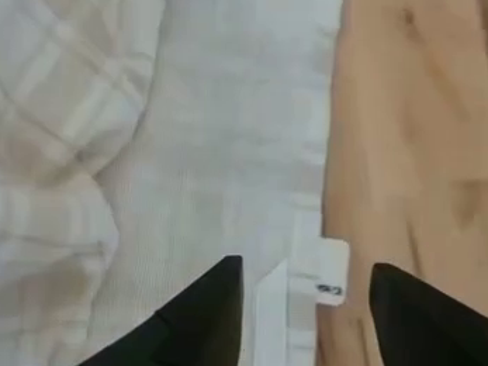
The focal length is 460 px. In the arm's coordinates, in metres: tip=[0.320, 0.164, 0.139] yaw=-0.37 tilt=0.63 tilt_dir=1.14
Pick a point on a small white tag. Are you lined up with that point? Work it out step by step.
Small white tag: pixel (319, 279)
Spot straight below the gripper: (275, 302)
Gap right in the picture ≈ 0.026 m
Gap up in the picture ≈ 0.013 m
Picture right, in the arm's axes = (cos(yaw), sin(yaw)) = (cos(-0.37), sin(-0.37)) = (0.932, -0.362)
Picture up, in the arm's axes = (-sin(yaw), cos(yaw)) = (0.362, 0.932)
Move = gap right × picture right + gap up × picture up = 0.026 × (0.932, -0.362) + 0.013 × (0.362, 0.932) = (0.029, 0.003) m
New position = tip + move = (0.320, 0.164) + (0.029, 0.003) = (0.349, 0.167) m
Length of the move = √(0.029² + 0.003²) = 0.029 m
Lined up (within 0.02 m)? 0.029 ≥ 0.02, so no
